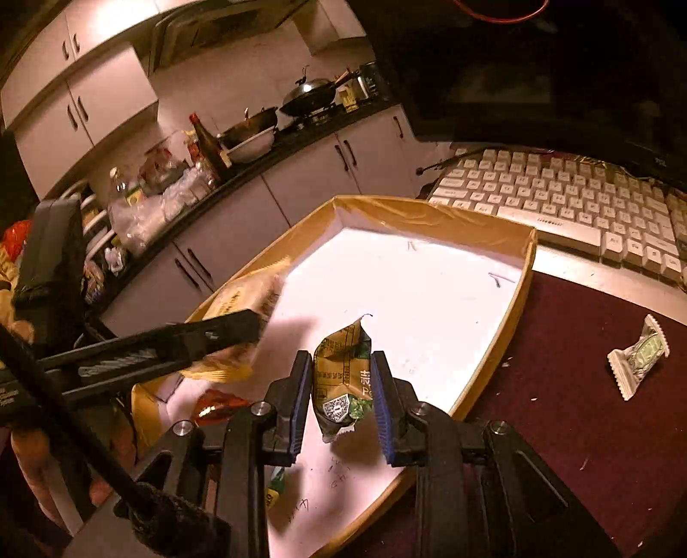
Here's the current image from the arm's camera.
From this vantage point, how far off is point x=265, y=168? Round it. That's 0.84 metres.
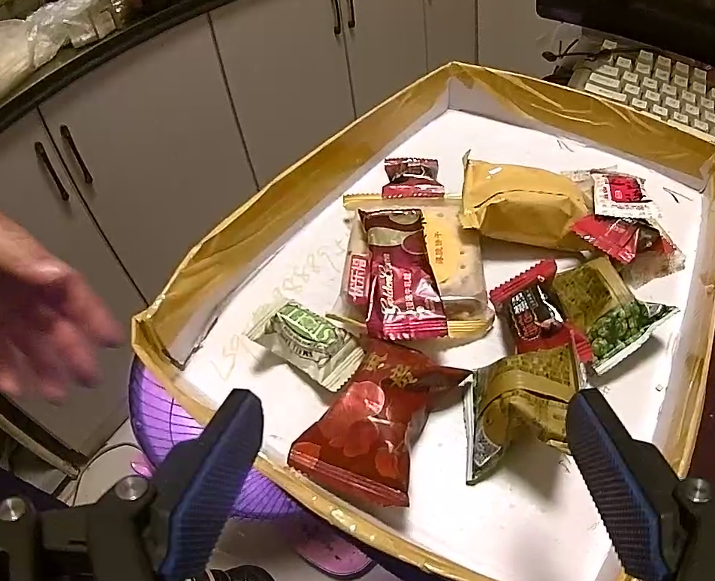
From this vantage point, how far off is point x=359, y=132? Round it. That's 0.29 metres.
